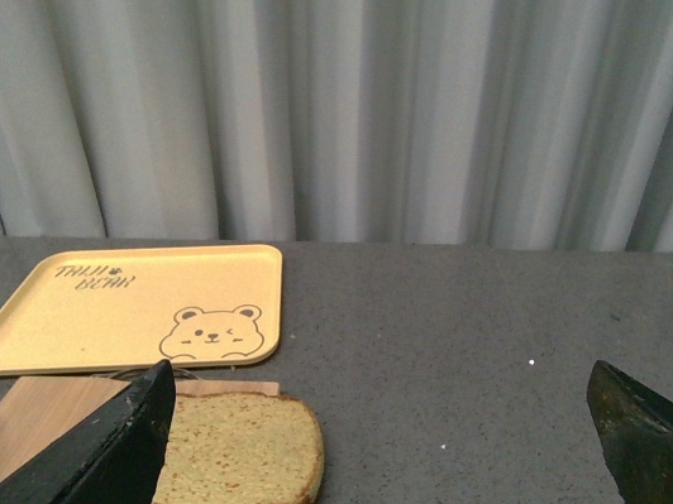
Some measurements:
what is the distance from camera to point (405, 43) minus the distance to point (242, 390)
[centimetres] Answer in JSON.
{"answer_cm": 18.7}
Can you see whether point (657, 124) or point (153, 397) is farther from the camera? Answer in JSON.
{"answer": "point (657, 124)"}
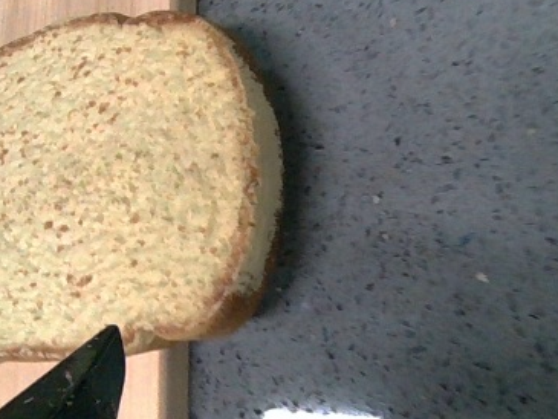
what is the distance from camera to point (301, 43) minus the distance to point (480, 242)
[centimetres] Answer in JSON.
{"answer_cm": 3.5}
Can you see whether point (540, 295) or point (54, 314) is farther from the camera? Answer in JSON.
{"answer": "point (54, 314)"}
